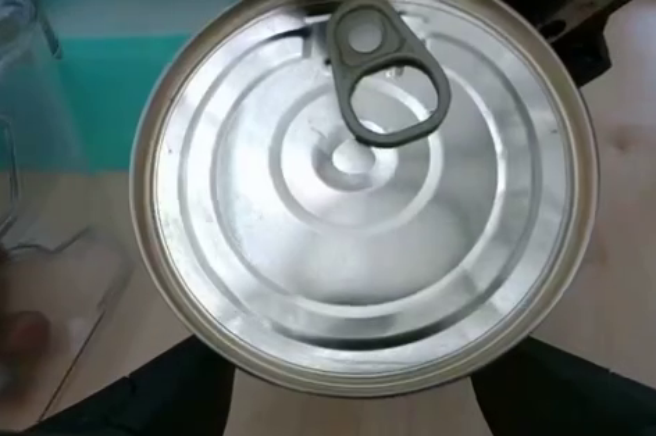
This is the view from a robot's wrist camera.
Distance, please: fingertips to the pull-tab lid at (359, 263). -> Estimated at 26 mm.
